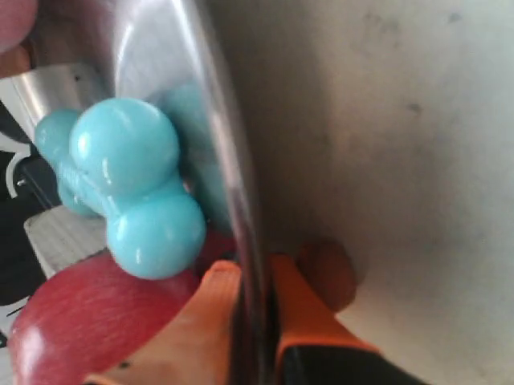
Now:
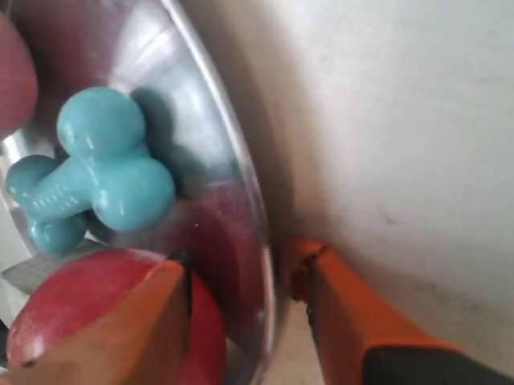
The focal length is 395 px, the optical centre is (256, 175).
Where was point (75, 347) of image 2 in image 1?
on the gripper
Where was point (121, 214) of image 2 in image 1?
moved
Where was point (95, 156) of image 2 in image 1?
moved
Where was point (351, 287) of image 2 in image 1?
on the gripper
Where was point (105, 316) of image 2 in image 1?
on the gripper
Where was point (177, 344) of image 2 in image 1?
on the gripper
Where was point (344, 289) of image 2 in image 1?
on the gripper
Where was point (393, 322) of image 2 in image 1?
on the gripper
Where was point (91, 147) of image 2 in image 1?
moved
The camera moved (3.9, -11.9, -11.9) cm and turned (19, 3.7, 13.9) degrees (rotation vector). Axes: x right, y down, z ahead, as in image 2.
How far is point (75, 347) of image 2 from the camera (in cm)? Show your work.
In image 1: it moves with the camera, so can't triangulate
Depth ≈ 6.8 cm
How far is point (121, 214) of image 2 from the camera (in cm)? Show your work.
In image 1: it moved, so can't triangulate
Depth ≈ 11.4 cm
